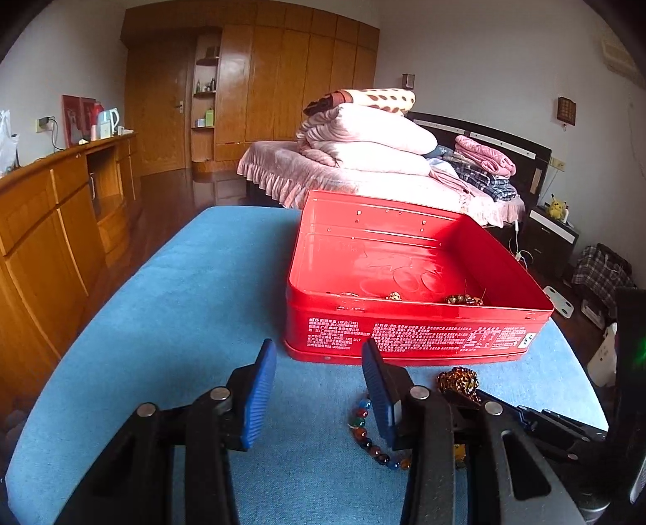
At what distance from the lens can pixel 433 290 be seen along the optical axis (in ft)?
0.944

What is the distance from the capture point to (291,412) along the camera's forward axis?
149 millimetres

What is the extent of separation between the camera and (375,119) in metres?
1.037

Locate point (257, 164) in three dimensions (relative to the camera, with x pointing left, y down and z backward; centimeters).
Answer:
(50.2, -76.4, -185.2)

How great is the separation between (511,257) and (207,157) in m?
3.578

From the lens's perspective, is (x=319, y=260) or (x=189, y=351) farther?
(x=319, y=260)

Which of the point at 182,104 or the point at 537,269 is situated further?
the point at 182,104

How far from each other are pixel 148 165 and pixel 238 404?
401.9cm

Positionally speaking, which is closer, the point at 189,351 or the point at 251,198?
the point at 189,351

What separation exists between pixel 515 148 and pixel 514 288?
251.7 cm

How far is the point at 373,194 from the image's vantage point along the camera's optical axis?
0.972 metres

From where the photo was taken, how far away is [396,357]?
0.597 ft

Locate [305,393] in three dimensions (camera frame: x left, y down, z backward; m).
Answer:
(0.012, 0.091, -0.163)

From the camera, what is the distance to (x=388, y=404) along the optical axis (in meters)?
0.071

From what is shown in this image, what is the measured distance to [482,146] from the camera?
143.3 centimetres

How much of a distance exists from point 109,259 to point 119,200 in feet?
1.452

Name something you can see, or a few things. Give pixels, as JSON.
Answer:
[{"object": "multicolour bracelet", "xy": [363, 433]}]

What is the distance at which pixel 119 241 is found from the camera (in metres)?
1.164
